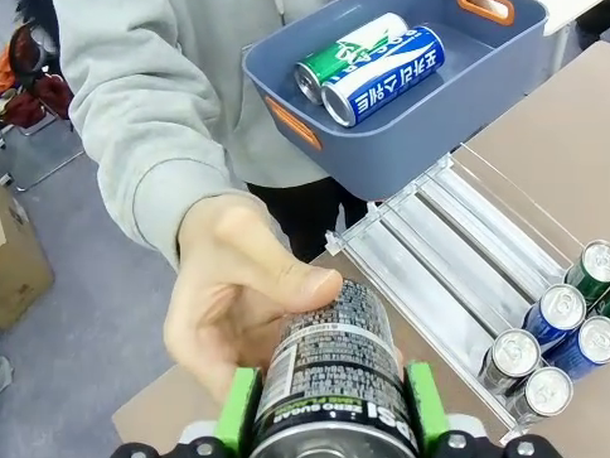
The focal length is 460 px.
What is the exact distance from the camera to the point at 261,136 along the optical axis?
1.989 feet

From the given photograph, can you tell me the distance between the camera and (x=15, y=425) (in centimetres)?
151.5

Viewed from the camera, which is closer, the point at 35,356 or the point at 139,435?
the point at 139,435

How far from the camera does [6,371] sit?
160.5 centimetres

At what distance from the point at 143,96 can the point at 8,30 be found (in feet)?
14.427

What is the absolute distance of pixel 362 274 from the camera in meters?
0.632

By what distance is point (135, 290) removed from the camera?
173.8 centimetres

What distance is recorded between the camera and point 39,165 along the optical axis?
228.1 centimetres

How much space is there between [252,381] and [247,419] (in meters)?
0.015

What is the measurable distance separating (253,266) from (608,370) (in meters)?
0.532

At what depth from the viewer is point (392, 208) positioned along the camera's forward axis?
2.194 feet

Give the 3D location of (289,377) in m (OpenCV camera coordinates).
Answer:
(-0.005, 0.044, 0.130)

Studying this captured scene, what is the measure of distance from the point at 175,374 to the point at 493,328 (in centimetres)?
44.9

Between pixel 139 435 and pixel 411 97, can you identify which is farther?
pixel 139 435

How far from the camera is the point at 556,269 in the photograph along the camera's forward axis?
569mm

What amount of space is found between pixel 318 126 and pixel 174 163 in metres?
0.125

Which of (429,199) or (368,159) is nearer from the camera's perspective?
(368,159)

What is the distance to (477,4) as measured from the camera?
0.460 meters

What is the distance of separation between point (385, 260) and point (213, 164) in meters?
0.366

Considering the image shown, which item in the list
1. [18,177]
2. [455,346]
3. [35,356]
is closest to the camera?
[455,346]

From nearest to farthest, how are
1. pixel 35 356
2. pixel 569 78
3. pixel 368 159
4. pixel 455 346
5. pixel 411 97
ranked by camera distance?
pixel 368 159 < pixel 411 97 < pixel 455 346 < pixel 569 78 < pixel 35 356

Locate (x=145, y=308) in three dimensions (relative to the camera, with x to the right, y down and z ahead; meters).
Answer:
(-0.628, 0.305, 1.690)

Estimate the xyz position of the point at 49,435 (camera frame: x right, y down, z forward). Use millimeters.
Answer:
(-1032, 803, 1475)
